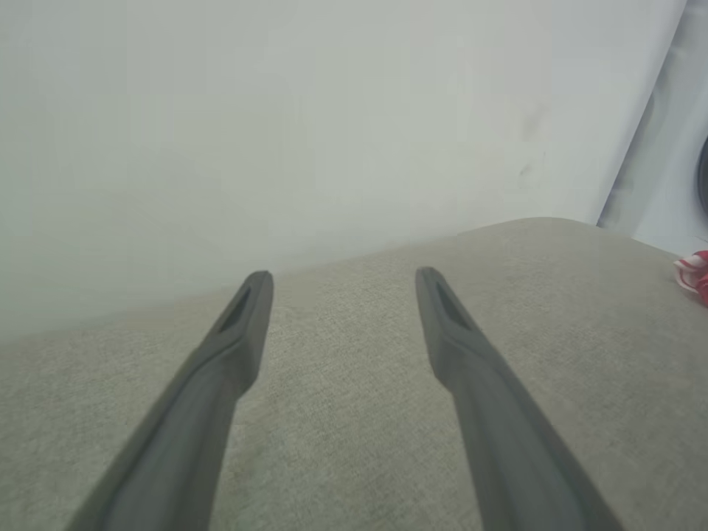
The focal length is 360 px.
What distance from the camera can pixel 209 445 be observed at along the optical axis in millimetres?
63

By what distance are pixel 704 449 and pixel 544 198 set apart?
68.2 cm

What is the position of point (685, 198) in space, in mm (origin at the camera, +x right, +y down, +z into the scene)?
(844, -170, 872)

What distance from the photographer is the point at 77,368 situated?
205mm

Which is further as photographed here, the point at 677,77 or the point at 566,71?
the point at 677,77

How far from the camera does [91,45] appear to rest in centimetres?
28.8

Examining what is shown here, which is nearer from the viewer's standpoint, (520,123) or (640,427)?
(640,427)

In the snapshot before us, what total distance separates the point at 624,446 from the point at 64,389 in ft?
0.95

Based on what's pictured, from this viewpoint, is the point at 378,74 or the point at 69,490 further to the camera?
the point at 378,74

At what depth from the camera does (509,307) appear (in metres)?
0.28

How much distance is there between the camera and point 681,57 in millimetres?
738

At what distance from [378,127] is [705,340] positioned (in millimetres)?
405

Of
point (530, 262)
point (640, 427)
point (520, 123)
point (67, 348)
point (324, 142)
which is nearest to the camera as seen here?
point (640, 427)

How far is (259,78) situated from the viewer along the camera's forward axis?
0.37 m

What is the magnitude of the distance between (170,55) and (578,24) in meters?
0.66

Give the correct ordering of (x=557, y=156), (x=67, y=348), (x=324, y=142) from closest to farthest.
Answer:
(x=67, y=348), (x=324, y=142), (x=557, y=156)

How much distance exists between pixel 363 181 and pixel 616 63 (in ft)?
2.03

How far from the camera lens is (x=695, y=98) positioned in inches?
29.01

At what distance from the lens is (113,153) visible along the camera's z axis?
1.086 feet

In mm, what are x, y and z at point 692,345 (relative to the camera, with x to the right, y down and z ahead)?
(252, 60, 258)

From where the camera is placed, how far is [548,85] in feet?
2.03

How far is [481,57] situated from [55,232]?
58.0 cm

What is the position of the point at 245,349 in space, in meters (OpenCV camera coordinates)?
(-0.023, 0.018, 0.078)
